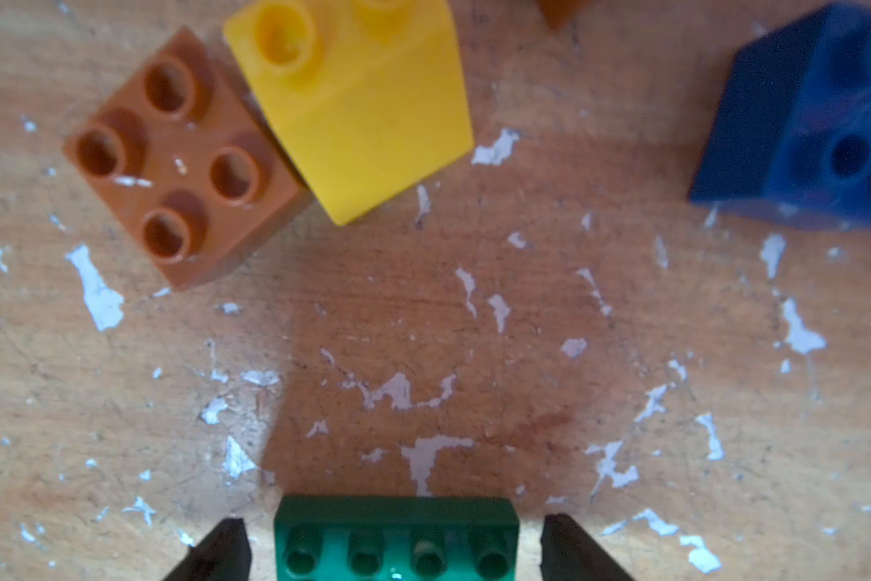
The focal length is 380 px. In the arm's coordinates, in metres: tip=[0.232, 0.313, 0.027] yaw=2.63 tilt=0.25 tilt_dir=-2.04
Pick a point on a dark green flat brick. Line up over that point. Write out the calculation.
Dark green flat brick: pixel (397, 569)
Where the gripper would land: (396, 532)
Gap right in the image ≈ 0.000 m
Gap up in the image ≈ -0.010 m
Image right, in the arm's axes = (cos(yaw), sin(yaw)) = (cos(2.63), sin(2.63)) = (-0.872, 0.490)
Image up, in the arm's axes = (-sin(yaw), cos(yaw)) = (-0.490, -0.872)
Move = gap right × image right + gap up × image up = 0.000 × (-0.872, 0.490) + (-0.010) × (-0.490, -0.872) = (0.005, 0.009) m
New position = tip + move = (0.232, 0.313) + (0.005, 0.009) = (0.237, 0.322) m
Length of the move = √(0.005² + 0.009²) = 0.010 m
Lined up already (within 0.02 m)? 0.010 < 0.02, so yes
